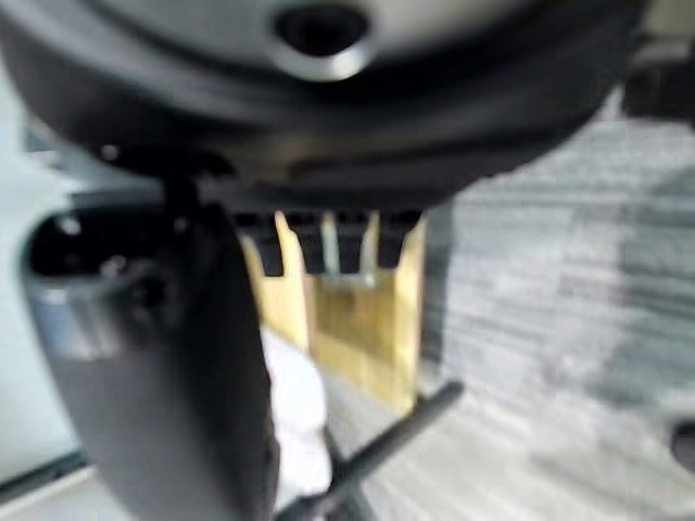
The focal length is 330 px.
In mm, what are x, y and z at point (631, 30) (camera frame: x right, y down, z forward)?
(38, -32, 42)

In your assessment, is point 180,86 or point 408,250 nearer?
point 180,86

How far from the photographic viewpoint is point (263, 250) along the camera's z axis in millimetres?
149

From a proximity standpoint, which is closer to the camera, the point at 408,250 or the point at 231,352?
the point at 231,352

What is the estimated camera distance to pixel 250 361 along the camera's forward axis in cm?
7.9

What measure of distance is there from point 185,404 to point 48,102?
56 millimetres

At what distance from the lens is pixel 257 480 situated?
0.291 ft

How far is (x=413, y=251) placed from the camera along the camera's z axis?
0.487 metres

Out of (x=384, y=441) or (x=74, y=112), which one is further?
(x=384, y=441)

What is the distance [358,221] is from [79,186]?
0.093 m

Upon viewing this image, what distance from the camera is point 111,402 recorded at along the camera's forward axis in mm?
60

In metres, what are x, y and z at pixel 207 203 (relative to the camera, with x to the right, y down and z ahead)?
(-0.031, -0.015, 0.072)

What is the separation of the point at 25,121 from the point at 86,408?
0.168ft

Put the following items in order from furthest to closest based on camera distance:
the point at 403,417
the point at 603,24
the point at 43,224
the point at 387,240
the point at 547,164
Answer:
the point at 403,417
the point at 547,164
the point at 387,240
the point at 43,224
the point at 603,24

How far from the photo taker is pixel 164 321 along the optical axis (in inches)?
2.32

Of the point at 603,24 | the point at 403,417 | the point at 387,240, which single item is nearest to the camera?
the point at 603,24

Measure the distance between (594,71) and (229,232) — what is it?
73 mm

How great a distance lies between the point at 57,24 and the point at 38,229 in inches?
1.59

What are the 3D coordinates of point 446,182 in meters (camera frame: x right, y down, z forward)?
(0.021, -0.018, 0.067)

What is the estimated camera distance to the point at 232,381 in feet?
0.244

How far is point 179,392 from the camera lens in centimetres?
6.5

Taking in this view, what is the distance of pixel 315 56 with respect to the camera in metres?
0.043

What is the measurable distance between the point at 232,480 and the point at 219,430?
1.8 cm
